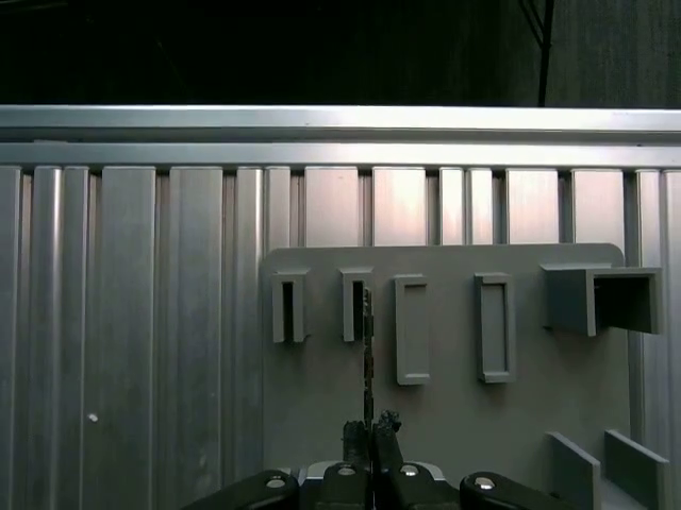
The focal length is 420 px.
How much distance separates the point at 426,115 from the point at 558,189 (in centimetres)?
9.1

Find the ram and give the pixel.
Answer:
(367, 352)

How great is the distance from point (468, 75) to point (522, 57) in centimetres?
15.3

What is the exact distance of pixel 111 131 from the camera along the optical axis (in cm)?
24.7

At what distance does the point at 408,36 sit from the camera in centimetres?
107.9

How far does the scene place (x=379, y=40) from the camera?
1.077 meters

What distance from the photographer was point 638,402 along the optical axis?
9.63 inches

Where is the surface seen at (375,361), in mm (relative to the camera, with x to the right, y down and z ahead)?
(20, 57, 237)

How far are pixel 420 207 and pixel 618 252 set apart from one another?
0.119 meters

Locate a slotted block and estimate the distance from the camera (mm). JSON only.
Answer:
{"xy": [353, 306], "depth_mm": 226}

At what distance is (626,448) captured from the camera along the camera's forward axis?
222 millimetres

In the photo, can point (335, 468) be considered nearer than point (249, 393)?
Yes

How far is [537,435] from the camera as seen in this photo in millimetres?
238

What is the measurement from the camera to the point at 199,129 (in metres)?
0.248

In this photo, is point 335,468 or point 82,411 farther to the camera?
point 82,411

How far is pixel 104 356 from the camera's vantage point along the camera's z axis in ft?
0.790

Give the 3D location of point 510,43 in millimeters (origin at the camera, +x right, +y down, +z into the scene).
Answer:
(445, -566, 1084)

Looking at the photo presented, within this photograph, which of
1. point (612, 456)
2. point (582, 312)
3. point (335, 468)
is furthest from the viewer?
point (612, 456)

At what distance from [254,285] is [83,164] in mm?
124
